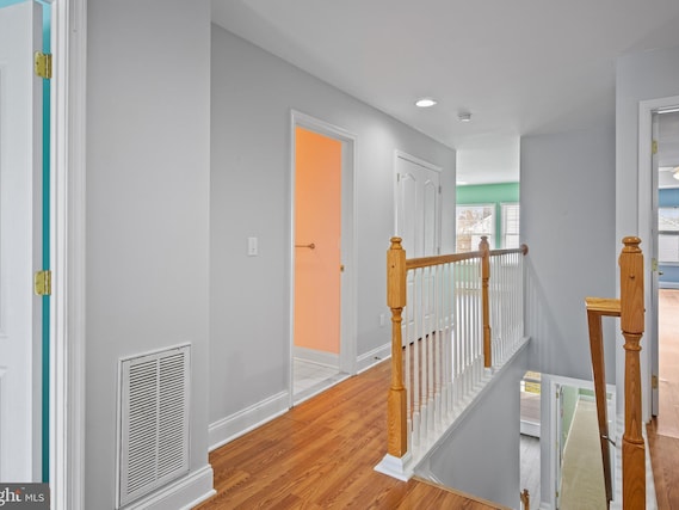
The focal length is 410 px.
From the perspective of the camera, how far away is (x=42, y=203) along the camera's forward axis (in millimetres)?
1520

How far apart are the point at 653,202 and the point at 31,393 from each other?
3.62 metres

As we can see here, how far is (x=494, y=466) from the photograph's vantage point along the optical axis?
11.6 feet

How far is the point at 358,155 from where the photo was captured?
145 inches

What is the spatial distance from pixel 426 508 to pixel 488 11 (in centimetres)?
259

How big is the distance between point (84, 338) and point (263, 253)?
52.5 inches

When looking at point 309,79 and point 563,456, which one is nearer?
point 309,79

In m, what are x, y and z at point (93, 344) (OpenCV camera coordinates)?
(-0.93, 0.34, 1.55)

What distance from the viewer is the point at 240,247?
256 centimetres

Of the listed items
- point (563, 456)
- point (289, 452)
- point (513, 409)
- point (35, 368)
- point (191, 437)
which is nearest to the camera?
point (35, 368)

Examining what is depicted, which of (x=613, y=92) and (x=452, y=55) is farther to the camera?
(x=613, y=92)

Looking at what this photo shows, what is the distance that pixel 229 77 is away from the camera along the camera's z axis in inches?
97.5

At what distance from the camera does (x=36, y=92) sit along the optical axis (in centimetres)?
149

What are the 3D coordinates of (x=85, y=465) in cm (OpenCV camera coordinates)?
(-94, 78, 153)

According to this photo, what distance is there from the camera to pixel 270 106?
2.77 meters

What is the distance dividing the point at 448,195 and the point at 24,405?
491 cm

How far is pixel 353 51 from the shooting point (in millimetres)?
2779

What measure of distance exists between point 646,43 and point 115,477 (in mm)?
3808

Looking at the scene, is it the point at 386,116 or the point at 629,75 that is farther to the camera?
the point at 386,116

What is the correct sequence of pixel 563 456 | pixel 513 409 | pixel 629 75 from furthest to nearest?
pixel 563 456 > pixel 513 409 > pixel 629 75

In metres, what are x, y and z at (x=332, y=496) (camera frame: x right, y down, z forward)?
(-0.03, 1.15, 1.94)

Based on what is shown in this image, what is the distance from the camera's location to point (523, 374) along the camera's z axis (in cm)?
463

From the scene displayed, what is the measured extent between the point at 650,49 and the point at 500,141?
2.58 m
